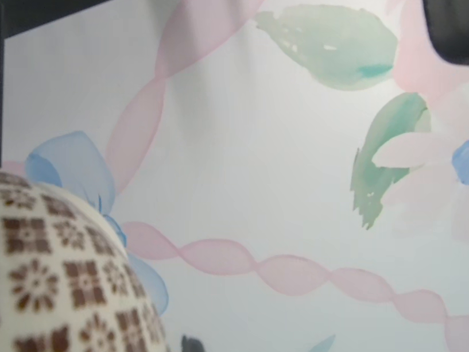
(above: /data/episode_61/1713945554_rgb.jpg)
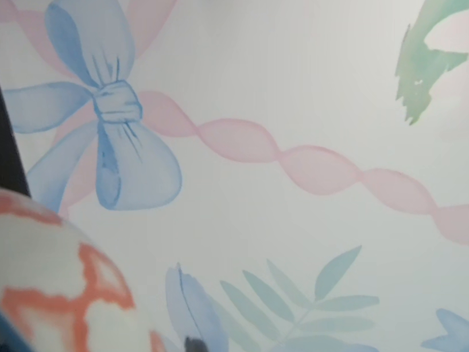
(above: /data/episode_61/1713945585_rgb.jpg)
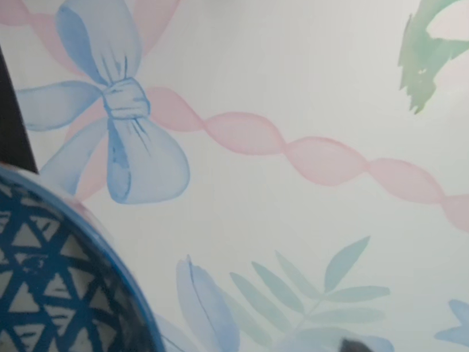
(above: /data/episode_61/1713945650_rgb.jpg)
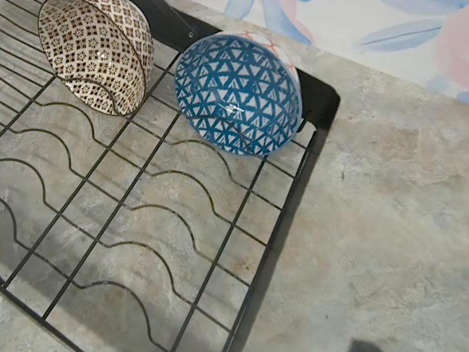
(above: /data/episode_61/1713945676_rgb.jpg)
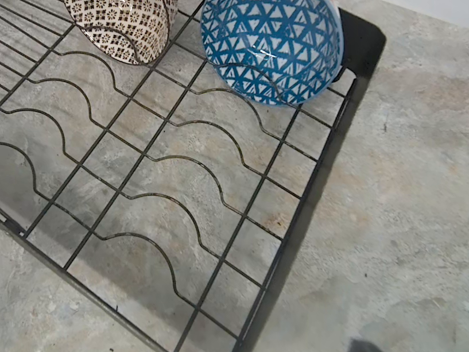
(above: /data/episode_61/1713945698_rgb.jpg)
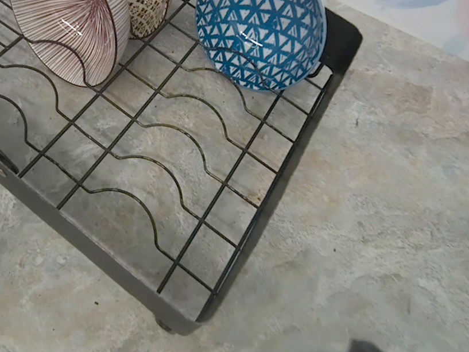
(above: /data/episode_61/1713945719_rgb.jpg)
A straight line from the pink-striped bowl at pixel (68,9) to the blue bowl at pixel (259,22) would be 18.1 cm long.
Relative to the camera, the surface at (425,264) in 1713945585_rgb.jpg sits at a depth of 29.7 cm.
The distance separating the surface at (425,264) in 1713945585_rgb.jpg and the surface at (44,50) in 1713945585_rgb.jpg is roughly 28.8 cm.
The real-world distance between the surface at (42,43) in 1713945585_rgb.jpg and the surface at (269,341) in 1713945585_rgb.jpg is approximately 25.9 cm.
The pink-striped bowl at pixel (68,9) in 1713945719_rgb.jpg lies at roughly 31.4 cm from the camera.
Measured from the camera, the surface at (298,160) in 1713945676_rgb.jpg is 38.4 cm away.
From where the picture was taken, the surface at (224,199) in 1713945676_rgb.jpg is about 35.4 cm away.
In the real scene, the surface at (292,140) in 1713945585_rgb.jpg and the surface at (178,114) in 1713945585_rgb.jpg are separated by 7.6 cm, point to point.
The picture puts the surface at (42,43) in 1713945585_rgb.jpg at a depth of 22.1 cm.
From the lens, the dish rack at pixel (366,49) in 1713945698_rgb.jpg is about 34.4 cm away.
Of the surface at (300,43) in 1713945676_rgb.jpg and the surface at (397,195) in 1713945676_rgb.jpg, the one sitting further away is the surface at (300,43) in 1713945676_rgb.jpg.
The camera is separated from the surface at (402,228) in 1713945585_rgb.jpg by 28.6 cm.
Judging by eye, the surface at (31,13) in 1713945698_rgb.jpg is 35.6 cm from the camera.
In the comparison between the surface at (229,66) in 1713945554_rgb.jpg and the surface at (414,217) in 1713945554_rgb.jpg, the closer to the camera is the surface at (229,66) in 1713945554_rgb.jpg.
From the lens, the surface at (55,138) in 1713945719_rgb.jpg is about 29.6 cm away.
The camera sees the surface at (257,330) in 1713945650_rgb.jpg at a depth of 31.5 cm.
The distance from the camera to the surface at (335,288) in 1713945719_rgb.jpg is 33.1 cm.
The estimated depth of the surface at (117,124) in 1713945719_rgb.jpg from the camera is 31.8 cm.
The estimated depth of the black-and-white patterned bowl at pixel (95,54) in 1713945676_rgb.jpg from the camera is 36.6 cm.
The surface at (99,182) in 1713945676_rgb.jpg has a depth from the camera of 33.2 cm.
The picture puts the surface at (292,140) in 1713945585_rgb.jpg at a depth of 25.9 cm.
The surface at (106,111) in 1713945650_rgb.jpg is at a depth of 25.1 cm.
